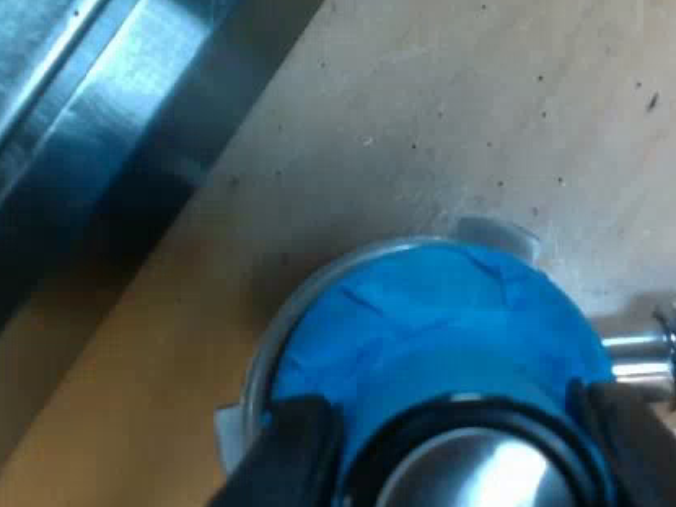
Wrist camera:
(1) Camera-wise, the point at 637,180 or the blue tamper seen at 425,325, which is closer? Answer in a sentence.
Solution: In this photo, of the point at 637,180 and the blue tamper seen at 425,325, the one closer to the camera is the blue tamper seen at 425,325.
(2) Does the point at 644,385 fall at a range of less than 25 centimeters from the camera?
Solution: Yes
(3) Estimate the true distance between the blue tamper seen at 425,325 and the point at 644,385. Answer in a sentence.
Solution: The direct distance between the blue tamper seen at 425,325 and the point at 644,385 works out to 6.7 centimeters.
